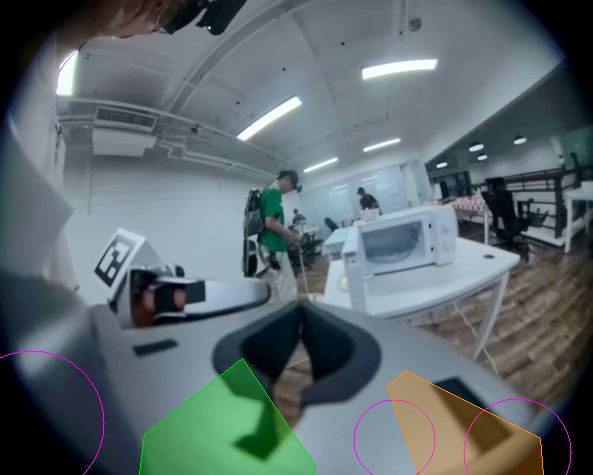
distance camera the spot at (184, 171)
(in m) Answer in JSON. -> {"value_m": 2.26}
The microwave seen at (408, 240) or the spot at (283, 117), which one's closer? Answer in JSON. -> {"value": "microwave seen at (408, 240)"}
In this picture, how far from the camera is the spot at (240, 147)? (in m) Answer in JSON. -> {"value_m": 3.26}
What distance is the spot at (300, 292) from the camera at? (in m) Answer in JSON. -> {"value_m": 2.18}
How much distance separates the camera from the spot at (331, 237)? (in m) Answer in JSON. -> {"value_m": 2.05}
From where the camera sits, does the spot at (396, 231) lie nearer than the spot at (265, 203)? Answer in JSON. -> {"value": true}
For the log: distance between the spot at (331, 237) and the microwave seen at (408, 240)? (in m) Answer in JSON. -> {"value_m": 1.38}
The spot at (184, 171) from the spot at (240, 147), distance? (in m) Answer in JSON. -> {"value_m": 1.64}
